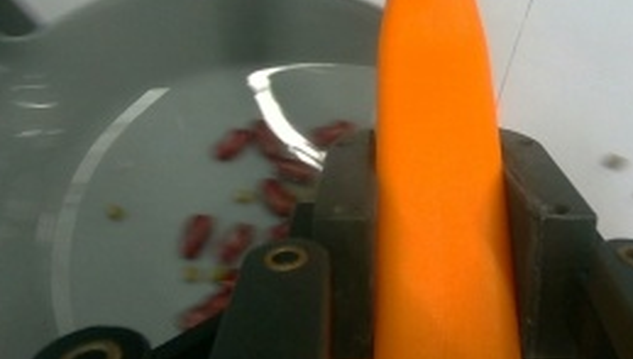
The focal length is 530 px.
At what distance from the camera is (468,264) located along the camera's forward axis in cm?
7.9

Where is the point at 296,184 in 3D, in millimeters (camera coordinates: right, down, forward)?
(-7, 2, 199)

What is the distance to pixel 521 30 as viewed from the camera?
0.728ft

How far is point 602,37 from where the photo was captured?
21.7cm

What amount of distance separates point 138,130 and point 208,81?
0.110 ft

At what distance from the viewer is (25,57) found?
19.5 centimetres

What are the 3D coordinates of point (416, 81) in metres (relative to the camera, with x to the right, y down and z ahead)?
(0.018, -0.018, 0.094)

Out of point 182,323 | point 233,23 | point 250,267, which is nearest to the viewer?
point 250,267

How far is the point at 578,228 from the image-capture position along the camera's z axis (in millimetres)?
71

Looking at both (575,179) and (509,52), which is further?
(509,52)

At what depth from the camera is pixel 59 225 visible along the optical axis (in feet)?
0.654

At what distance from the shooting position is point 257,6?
20.7cm

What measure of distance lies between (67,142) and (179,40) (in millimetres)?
57

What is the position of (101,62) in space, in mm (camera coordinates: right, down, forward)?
(-79, -44, 207)

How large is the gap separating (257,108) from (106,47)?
5.9 centimetres

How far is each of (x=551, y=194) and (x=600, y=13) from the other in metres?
0.191

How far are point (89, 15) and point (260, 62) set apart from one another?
0.064m

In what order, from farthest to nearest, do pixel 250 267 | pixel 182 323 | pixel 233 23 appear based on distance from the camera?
pixel 233 23 → pixel 182 323 → pixel 250 267

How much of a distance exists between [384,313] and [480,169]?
0.091 feet

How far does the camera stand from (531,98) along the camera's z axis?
8.14 inches

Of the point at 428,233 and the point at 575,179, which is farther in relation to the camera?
the point at 575,179

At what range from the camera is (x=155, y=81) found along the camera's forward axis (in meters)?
0.220

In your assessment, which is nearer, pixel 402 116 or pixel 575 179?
pixel 402 116
